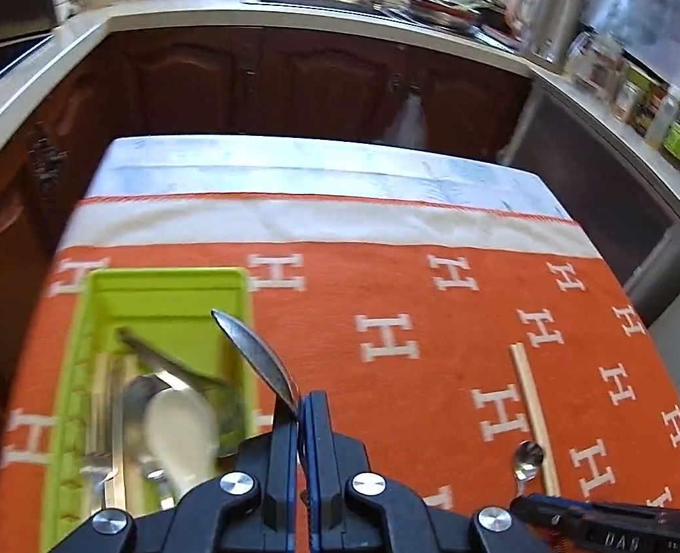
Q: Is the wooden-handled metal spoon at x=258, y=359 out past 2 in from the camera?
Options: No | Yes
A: Yes
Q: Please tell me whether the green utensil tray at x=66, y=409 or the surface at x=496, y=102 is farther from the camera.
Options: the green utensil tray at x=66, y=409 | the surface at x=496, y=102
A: the surface at x=496, y=102
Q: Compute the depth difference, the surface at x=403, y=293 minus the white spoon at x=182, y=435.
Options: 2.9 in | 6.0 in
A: 6.0 in
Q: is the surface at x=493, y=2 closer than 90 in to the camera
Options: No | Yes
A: Yes
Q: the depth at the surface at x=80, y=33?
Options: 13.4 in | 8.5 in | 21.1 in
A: 21.1 in
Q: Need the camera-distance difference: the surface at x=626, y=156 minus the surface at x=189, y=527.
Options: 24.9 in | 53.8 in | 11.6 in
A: 24.9 in
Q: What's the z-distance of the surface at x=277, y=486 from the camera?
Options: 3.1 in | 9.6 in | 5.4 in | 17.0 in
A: 3.1 in
